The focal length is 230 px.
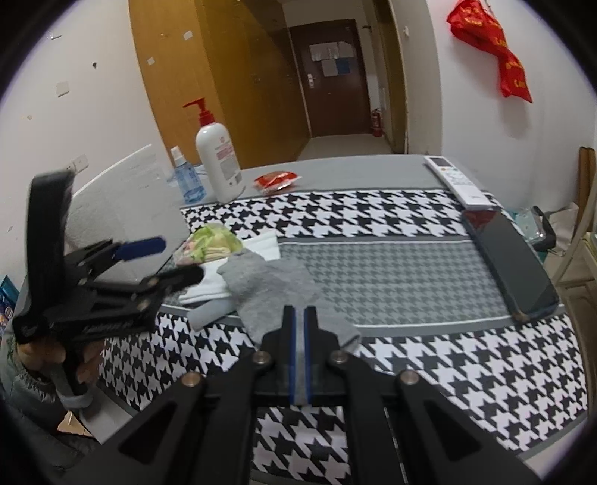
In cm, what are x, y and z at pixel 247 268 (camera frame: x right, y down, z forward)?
(-4.5, 1.3, 19.9)

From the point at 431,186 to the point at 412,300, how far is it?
9.13 inches

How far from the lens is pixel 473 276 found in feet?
0.583

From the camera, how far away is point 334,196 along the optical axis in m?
0.337

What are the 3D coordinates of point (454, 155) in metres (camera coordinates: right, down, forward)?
(0.866, -0.546, 0.970)

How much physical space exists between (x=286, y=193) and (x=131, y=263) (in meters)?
0.264

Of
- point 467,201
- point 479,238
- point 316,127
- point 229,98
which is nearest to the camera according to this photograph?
point 479,238

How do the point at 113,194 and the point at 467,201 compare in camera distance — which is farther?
the point at 467,201

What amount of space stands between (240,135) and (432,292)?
1621 mm

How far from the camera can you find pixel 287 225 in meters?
0.300

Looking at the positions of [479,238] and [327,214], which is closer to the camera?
[479,238]

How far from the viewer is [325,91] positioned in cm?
293.7

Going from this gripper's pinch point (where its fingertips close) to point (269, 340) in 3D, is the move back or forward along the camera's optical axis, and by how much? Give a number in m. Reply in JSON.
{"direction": "back", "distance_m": 0.038}

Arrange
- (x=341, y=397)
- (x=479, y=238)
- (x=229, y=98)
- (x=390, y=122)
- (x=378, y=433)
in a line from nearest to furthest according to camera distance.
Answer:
1. (x=378, y=433)
2. (x=341, y=397)
3. (x=479, y=238)
4. (x=229, y=98)
5. (x=390, y=122)

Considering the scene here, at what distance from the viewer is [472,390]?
10.6cm

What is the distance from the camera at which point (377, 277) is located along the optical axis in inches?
8.17

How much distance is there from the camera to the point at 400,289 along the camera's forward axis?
0.628ft

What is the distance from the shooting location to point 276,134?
206.1 cm

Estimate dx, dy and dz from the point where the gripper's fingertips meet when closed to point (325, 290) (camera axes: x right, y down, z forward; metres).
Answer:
(0.024, -0.002, 0.079)

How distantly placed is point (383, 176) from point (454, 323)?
11.34 inches

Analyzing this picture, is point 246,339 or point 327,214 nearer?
point 246,339

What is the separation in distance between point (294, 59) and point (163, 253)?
382.8cm

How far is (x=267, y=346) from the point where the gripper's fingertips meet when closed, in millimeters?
44

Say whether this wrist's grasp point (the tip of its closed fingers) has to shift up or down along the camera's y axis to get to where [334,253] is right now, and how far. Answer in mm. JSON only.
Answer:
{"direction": "up", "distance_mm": 37}

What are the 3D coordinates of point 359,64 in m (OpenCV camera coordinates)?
(0.914, -2.887, 2.499)

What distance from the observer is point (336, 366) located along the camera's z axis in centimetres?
7.3

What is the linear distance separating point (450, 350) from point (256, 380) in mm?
150
